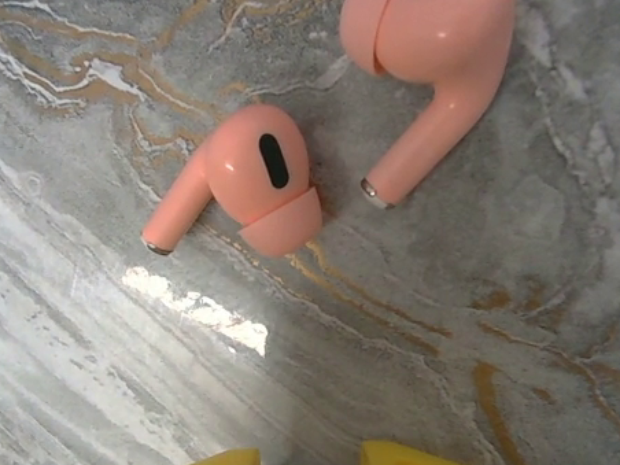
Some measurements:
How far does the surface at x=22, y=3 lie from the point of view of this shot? That's 9.5 cm.
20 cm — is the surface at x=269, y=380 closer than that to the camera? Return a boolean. true
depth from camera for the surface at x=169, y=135 9.1 cm.
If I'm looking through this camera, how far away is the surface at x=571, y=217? Depth: 7.5 cm.
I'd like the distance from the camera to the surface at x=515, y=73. The surface at x=515, y=73 sits about 7.3 cm away.
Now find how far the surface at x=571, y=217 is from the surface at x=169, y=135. 6.4 cm or so.
